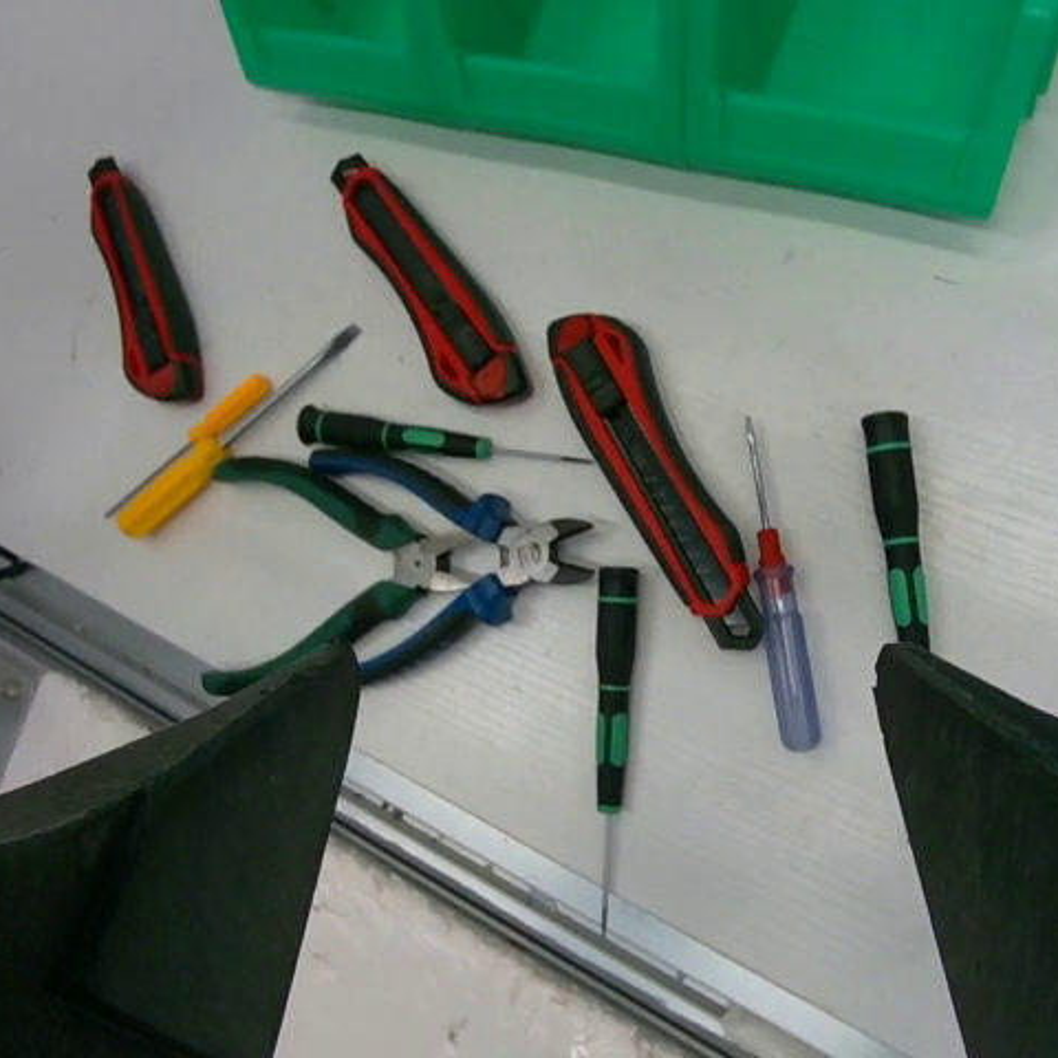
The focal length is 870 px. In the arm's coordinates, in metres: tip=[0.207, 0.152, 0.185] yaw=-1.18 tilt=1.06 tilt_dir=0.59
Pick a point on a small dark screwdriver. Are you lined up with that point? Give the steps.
Small dark screwdriver: pixel (884, 430)
Where the gripper would land if lowered vertically: (787, 681)
Offset right in the image ≈ 0.041 m
Offset up in the image ≈ 0.089 m
Image right, in the arm's axes = (cos(yaw), sin(yaw)) = (cos(-1.18), sin(-1.18)) = (0.381, -0.925)
Image up, in the arm's axes = (-sin(yaw), cos(yaw)) = (0.925, 0.381)
Move = offset right × image right + offset up × image up = 0.041 × (0.381, -0.925) + 0.089 × (0.925, 0.381) = (0.098, -0.004) m
Target = tip + move = (0.207, 0.152) + (0.098, -0.004) = (0.305, 0.148) m
Distance to move = √(0.098² + (-0.004)²) = 0.098 m
Lined up (within 0.02 m)? 0.098 ≥ 0.02, so no
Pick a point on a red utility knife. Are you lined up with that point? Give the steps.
Red utility knife: pixel (472, 353)
Where the gripper would land if lowered vertically: (787, 681)
Offset right in the image ≈ -0.126 m
Offset up in the image ≈ 0.142 m
Image right, in the arm's axes = (cos(yaw), sin(yaw)) = (cos(-1.18), sin(-1.18)) = (0.381, -0.925)
Image up, in the arm's axes = (-sin(yaw), cos(yaw)) = (0.925, 0.381)
Move = offset right × image right + offset up × image up = -0.126 × (0.381, -0.925) + 0.142 × (0.925, 0.381) = (0.083, 0.171) m
Target = tip + move = (0.207, 0.152) + (0.083, 0.171) = (0.290, 0.323) m
Distance to move = √(0.083² + 0.171²) = 0.190 m
Lined up (within 0.02 m)? 0.190 ≥ 0.02, so no
